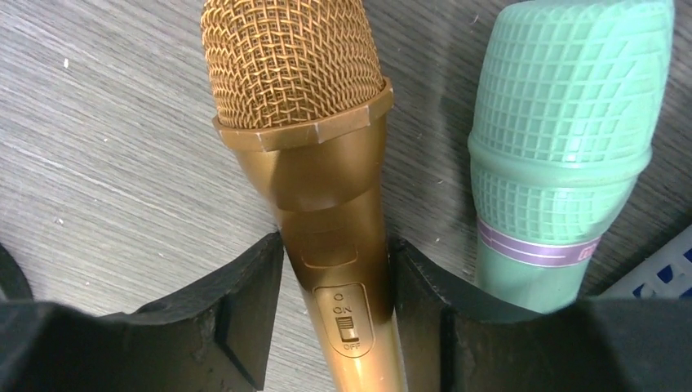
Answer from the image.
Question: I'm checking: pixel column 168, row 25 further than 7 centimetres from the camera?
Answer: yes

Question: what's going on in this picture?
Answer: a black gripper is positioned around a golden-brown toy-like microphone on a grey wood-grain surface, with a mint green one lying beside it.

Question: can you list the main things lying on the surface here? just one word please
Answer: microphones

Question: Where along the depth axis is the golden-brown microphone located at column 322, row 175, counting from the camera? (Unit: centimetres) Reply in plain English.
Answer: The depth is 8.8 centimetres.

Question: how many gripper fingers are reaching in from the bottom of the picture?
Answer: there are two gripper fingers.

